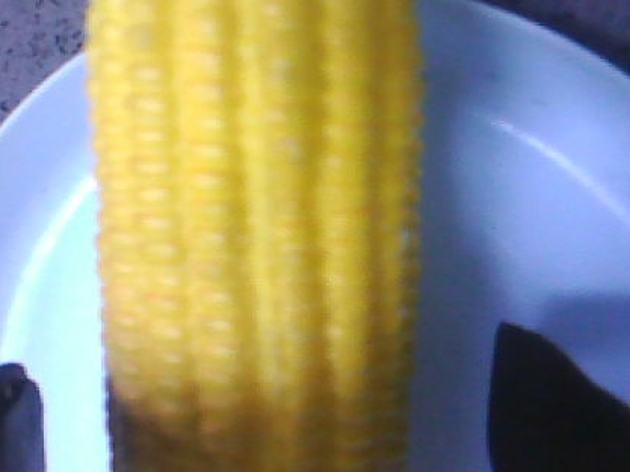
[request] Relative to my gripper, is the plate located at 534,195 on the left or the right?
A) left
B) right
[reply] B) right
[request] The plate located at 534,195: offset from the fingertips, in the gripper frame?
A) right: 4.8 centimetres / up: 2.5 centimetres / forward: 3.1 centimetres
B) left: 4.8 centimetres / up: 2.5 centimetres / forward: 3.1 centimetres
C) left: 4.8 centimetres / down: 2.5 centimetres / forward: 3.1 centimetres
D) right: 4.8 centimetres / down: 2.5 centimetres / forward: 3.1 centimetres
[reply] A) right: 4.8 centimetres / up: 2.5 centimetres / forward: 3.1 centimetres
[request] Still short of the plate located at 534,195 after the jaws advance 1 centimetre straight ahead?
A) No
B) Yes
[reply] B) Yes
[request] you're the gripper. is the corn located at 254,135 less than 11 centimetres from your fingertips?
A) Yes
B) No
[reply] A) Yes
